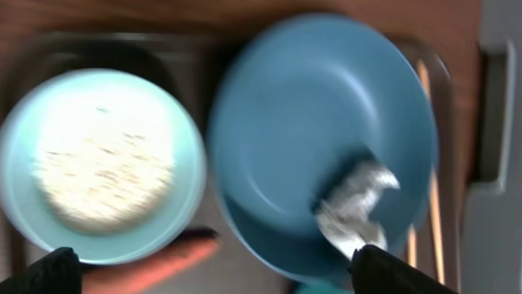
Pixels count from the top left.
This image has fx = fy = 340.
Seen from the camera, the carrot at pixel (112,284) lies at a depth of 0.24 meters.
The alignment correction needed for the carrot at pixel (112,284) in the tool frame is 0.07 meters left and 0.12 meters down.
